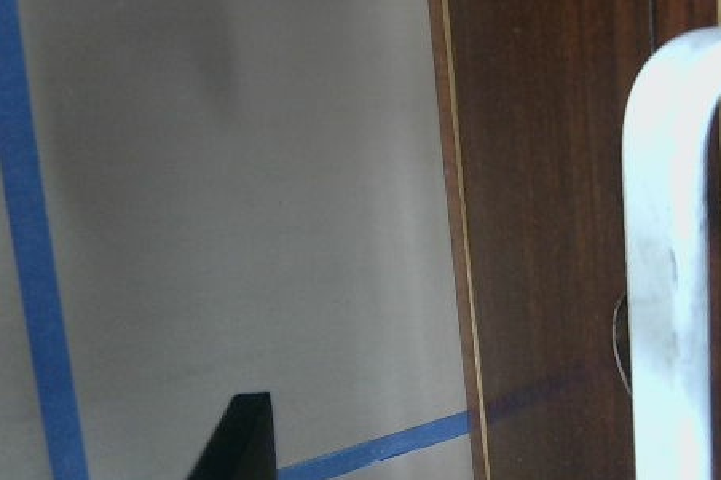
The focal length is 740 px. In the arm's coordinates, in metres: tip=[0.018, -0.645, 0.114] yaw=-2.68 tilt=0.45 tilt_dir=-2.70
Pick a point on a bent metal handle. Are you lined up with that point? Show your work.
Bent metal handle: pixel (667, 265)
Where the gripper would land: (332, 269)
Offset right in the image: about 0.011 m
Offset up in the image: about 0.039 m
Image right, in the arm's axes = (cos(yaw), sin(yaw)) = (cos(-2.68), sin(-2.68)) = (-0.895, -0.445)
Image up, in the arm's axes = (-sin(yaw), cos(yaw)) = (0.445, -0.895)
Move = offset right * image right + offset up * image up = 0.011 * (-0.895, -0.445) + 0.039 * (0.445, -0.895) = (0.008, -0.040) m
Goal = tip + move = (0.018, -0.645) + (0.008, -0.040) = (0.026, -0.685) m
Length of the move = sqrt(0.008^2 + (-0.040)^2) = 0.041 m
Lined up (within 0.02 m)? 0.041 >= 0.02, so no
